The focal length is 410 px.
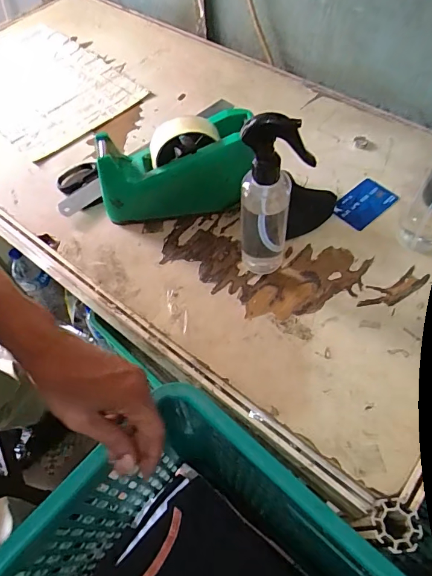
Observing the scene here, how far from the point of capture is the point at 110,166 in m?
0.481

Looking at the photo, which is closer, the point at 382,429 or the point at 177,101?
the point at 382,429

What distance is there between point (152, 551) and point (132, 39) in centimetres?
87.1

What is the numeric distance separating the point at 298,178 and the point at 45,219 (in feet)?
1.134

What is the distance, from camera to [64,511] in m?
0.378

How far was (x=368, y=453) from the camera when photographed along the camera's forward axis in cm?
38.6

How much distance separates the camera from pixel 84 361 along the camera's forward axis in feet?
1.078

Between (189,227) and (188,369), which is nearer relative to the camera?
(188,369)

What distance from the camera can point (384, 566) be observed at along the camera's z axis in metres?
0.338

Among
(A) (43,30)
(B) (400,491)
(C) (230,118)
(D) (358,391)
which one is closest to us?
(B) (400,491)

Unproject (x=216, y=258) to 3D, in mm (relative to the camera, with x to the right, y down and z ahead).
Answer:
(1, -36, 509)

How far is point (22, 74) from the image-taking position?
0.738 metres

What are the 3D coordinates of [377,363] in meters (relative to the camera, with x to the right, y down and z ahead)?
(0.169, 0.079, 0.434)

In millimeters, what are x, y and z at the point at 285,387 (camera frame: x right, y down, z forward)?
(71, 101, 420)

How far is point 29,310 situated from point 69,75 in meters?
0.570

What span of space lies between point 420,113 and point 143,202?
456 mm

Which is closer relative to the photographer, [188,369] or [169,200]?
[188,369]

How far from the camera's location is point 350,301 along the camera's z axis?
0.473 meters

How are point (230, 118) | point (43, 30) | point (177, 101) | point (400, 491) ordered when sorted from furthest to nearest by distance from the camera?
point (43, 30) > point (177, 101) > point (230, 118) > point (400, 491)

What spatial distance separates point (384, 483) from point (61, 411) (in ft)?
0.940

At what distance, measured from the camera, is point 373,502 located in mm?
371

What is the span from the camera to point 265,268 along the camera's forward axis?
48.9cm

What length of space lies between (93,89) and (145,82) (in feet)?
0.284
